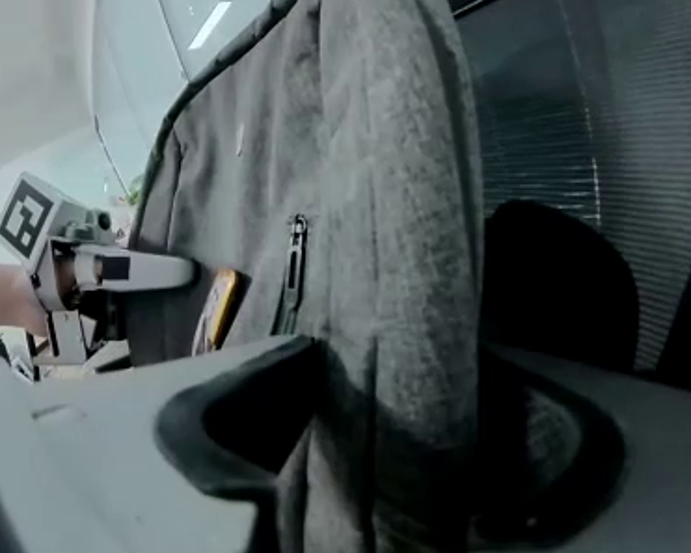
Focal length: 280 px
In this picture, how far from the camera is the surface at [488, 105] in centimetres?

approximately 19.8 centimeters

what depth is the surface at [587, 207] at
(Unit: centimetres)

approximately 13.9 centimeters

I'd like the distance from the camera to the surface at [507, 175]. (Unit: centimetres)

approximately 18.8 centimeters

